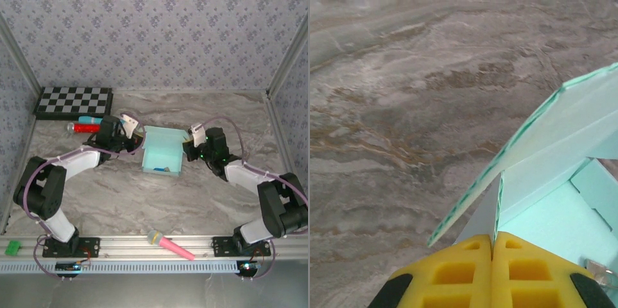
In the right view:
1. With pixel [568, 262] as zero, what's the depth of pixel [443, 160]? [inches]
6.8 inches
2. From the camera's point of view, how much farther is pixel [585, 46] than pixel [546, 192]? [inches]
6.3 inches
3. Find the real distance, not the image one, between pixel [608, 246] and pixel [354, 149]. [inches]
9.6 inches
